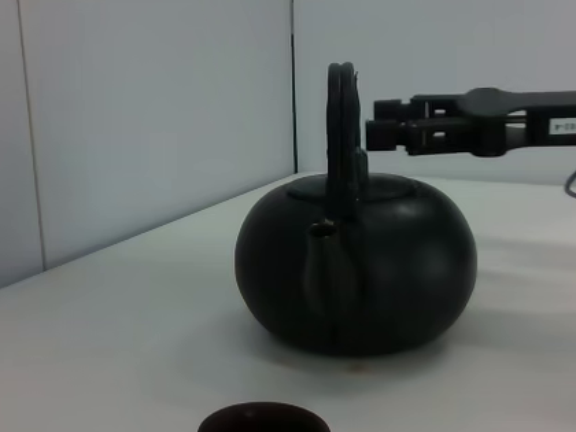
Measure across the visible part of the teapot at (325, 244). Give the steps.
Physical size ≈ 11.4 cm
Opposite edges: (247, 302), (413, 180)
Apparent size = √((413 − 247)² + (302 − 180)²) = 206 px
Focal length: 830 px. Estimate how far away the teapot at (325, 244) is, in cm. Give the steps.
Distance from the camera = focal length × physical size ÷ apparent size = 830 × 11.4 ÷ 206 = 45.9 cm
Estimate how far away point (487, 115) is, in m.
0.463
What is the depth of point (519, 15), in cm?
81.5
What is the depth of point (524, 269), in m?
0.588
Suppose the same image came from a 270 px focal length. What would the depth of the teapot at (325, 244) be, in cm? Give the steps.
Distance from the camera = focal length × physical size ÷ apparent size = 270 × 11.4 ÷ 206 = 14.9 cm
